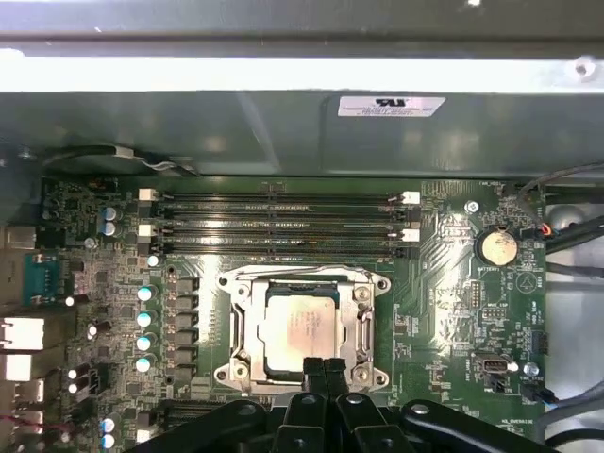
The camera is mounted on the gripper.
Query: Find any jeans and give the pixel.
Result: This photo doesn't show any jeans.
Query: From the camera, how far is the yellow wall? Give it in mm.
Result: I can't find the yellow wall in this picture.
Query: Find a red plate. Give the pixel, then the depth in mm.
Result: I can't see the red plate here.
